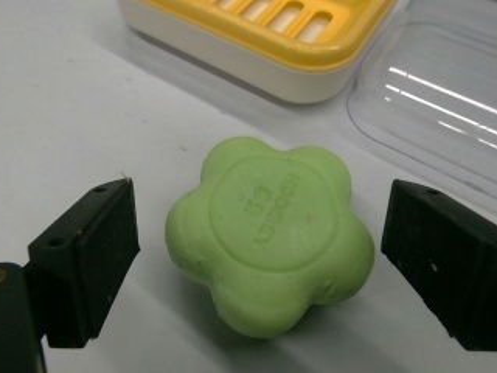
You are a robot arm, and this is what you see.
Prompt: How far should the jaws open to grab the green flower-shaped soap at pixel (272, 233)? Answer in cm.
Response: 6.0 centimetres

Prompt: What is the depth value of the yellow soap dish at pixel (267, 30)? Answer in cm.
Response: 13.6 centimetres

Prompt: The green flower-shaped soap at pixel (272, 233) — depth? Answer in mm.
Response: 97 millimetres

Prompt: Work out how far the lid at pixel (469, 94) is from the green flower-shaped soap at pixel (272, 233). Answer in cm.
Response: 14.0 centimetres

